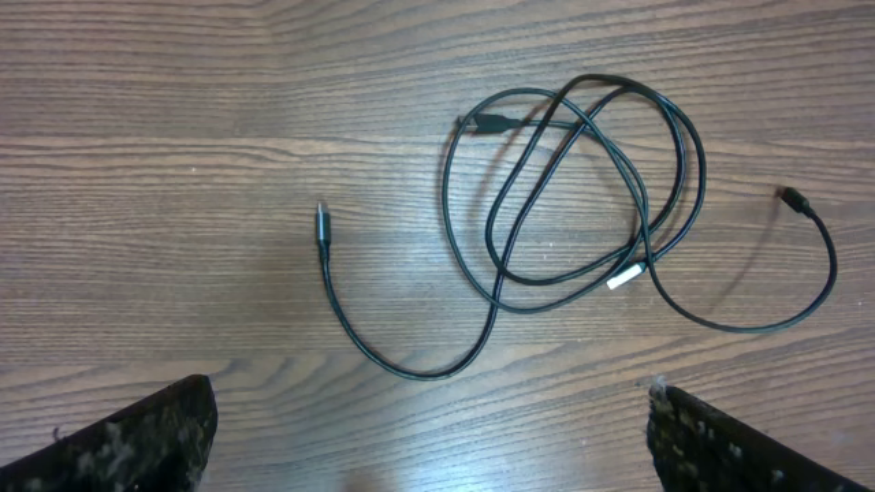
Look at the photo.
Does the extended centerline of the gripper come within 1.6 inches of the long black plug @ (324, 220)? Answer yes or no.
No
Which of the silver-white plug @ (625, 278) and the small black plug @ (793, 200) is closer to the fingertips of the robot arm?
The silver-white plug
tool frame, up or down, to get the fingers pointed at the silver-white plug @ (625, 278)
Down
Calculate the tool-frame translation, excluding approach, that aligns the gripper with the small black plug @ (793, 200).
11.9 inches right, then 2.2 inches down
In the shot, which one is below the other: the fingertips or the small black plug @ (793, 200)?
The fingertips
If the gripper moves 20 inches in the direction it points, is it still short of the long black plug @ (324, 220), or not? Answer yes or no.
No
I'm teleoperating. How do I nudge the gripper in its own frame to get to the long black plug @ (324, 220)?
3.3 inches left, then 2.2 inches down, then 9.2 inches forward
